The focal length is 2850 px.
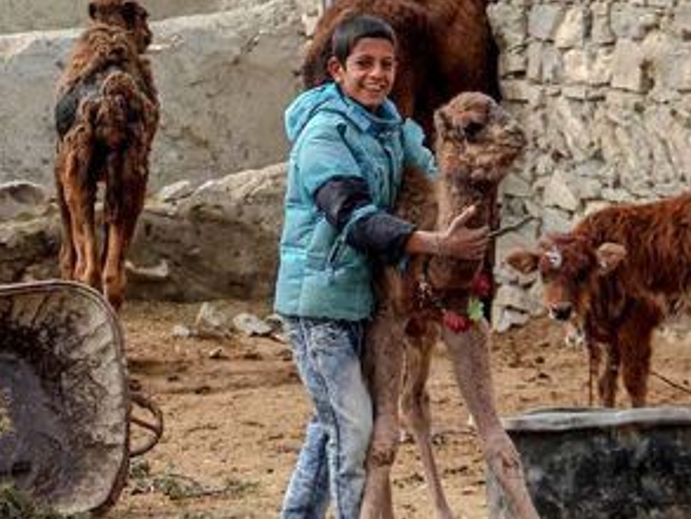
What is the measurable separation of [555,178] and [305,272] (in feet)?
21.7

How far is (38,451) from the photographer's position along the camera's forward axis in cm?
977

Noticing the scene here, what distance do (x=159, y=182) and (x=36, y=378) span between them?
25.3 ft

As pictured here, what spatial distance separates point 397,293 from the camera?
795cm

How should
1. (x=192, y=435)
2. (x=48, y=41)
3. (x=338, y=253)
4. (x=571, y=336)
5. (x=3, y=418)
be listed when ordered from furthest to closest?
(x=48, y=41)
(x=571, y=336)
(x=192, y=435)
(x=3, y=418)
(x=338, y=253)

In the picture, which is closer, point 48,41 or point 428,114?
point 428,114

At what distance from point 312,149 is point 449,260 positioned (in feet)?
1.61

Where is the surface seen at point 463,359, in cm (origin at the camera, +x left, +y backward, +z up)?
(-33, -798, -28)

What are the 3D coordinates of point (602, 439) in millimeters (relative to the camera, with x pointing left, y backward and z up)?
(-786, -8789, -551)

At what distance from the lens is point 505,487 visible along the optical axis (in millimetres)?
7937

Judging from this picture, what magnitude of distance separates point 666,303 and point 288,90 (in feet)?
22.9

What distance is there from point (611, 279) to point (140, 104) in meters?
3.30

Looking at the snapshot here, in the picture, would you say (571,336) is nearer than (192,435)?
No

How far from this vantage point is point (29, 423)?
9.78 metres

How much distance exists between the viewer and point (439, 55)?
46.6 feet

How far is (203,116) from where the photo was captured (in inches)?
684

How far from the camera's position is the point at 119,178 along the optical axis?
43.3ft

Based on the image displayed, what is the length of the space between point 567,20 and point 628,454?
5.70 metres

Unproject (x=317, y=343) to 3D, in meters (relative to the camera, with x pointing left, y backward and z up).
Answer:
(0.08, -7.97, -0.23)

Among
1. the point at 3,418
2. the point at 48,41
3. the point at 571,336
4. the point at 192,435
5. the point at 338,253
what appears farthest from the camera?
the point at 48,41

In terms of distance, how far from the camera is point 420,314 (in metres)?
7.97

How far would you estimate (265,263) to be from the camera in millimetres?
15606

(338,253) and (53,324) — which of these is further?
(53,324)
